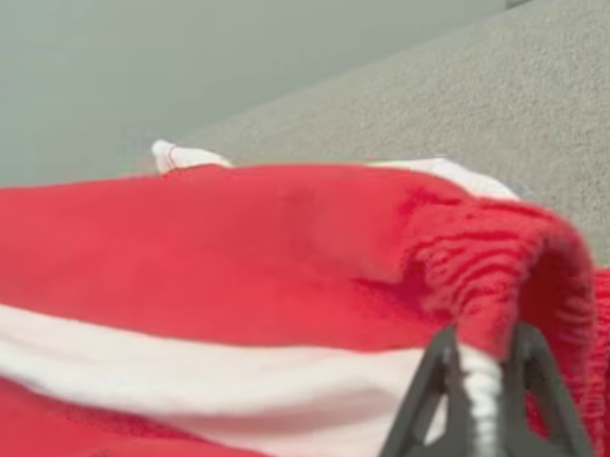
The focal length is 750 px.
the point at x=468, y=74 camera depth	0.328 metres
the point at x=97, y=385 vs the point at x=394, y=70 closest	the point at x=97, y=385
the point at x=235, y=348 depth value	0.138 metres
